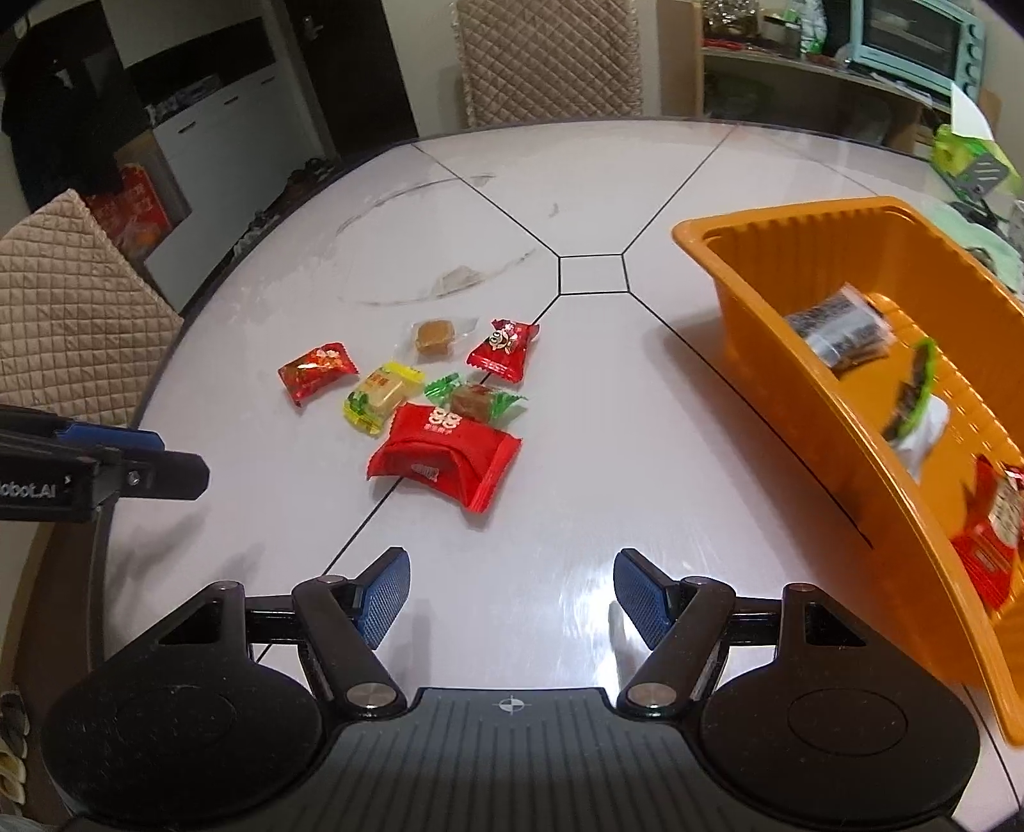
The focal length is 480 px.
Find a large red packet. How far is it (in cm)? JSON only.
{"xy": [443, 455], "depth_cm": 20.8}
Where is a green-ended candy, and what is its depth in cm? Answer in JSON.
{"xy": [475, 402], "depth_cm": 22.9}
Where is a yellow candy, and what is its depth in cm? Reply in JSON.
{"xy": [376, 397], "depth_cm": 25.2}
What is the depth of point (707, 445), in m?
0.218
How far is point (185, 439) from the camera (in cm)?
28.3
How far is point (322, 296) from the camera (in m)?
0.347
